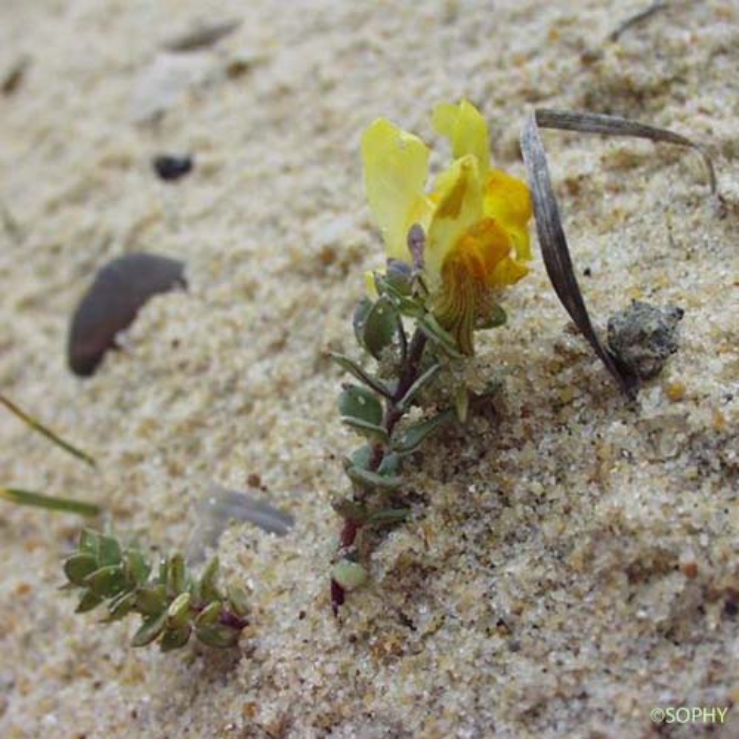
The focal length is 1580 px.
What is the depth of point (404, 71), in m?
0.228
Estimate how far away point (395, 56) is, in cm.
23.2
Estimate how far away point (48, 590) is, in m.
0.199
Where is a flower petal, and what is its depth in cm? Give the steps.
Position in the image: (395, 182)
Edges: (387, 120), (404, 260)
Size in pixels = sqrt((404 - 387)**2 + (260 - 120)**2) = 141 px
Real size ~ 1.4 cm
Depth = focal length * real size / size in pixels = 1580 * 1.4 / 141 = 15.7 cm
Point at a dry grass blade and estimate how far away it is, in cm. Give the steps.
Position in the image: (562, 250)
Edges: (523, 129), (630, 395)
Size in pixels = sqrt((630 - 523)**2 + (395 - 129)**2) = 287 px
Real size ~ 2.9 cm
Depth = focal length * real size / size in pixels = 1580 * 2.9 / 287 = 16.0 cm
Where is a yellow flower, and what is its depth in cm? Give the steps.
Position in the image: (448, 213)
Edges: (383, 118), (472, 352)
Size in pixels = sqrt((472 - 383)**2 + (352 - 118)**2) = 250 px
Real size ~ 2.5 cm
Depth = focal length * real size / size in pixels = 1580 * 2.5 / 250 = 15.8 cm
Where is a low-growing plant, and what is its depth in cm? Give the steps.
Position in the image: (155, 594)
Edges: (65, 560), (243, 627)
Size in pixels = sqrt((243 - 65)**2 + (627 - 560)**2) = 190 px
Real size ~ 2.0 cm
Depth = focal length * real size / size in pixels = 1580 * 2.0 / 190 = 16.6 cm
